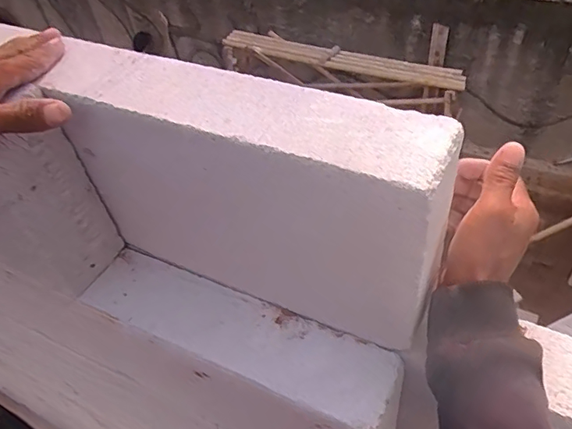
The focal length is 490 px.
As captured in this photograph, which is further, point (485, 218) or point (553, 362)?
point (553, 362)

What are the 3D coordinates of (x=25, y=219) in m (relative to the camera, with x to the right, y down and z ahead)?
(-0.240, 0.005, 0.460)

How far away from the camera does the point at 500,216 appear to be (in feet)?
1.110

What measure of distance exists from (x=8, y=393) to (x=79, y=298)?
1.520 m

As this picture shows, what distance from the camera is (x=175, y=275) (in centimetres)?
50.7

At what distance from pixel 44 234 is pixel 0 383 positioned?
60.95 inches

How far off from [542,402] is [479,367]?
4.2cm

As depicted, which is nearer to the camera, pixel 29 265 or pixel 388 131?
pixel 388 131

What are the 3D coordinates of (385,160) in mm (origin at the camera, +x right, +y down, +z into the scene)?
(61, -33, 295)

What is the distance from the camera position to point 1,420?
2153mm

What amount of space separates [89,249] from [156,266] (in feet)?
0.225

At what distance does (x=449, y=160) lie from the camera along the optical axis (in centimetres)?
29.4

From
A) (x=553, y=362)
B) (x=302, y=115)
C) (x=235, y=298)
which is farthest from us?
(x=235, y=298)

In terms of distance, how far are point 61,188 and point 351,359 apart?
0.301 meters

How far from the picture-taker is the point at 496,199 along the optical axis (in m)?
0.350

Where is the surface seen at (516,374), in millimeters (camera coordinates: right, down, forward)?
(150, 104, 309)

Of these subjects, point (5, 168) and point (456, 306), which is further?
point (5, 168)

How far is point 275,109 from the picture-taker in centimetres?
34.5

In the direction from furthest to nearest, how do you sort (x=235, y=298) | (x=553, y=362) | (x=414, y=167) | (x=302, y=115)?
(x=235, y=298), (x=553, y=362), (x=302, y=115), (x=414, y=167)

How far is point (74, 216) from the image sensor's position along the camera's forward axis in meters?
0.482

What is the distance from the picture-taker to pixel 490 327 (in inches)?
12.96

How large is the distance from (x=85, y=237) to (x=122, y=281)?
5.9 cm

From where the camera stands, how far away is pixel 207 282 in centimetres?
49.9
